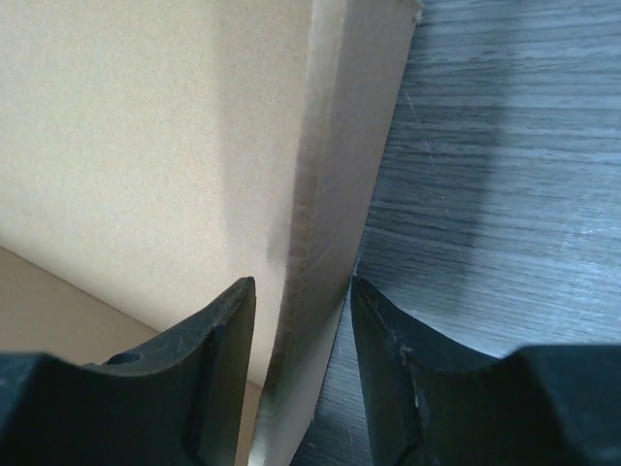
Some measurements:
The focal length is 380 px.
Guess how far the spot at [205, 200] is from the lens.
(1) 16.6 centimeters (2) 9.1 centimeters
1
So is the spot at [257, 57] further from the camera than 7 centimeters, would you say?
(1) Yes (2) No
1
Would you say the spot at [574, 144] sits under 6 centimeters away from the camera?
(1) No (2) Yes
1
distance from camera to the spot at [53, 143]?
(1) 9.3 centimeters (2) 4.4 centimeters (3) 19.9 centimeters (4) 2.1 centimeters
3
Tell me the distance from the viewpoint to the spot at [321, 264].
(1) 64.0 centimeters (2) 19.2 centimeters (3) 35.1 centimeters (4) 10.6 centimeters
4
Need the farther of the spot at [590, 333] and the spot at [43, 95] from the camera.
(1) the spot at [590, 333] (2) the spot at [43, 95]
2
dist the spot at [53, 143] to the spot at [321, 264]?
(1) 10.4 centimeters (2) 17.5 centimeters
2
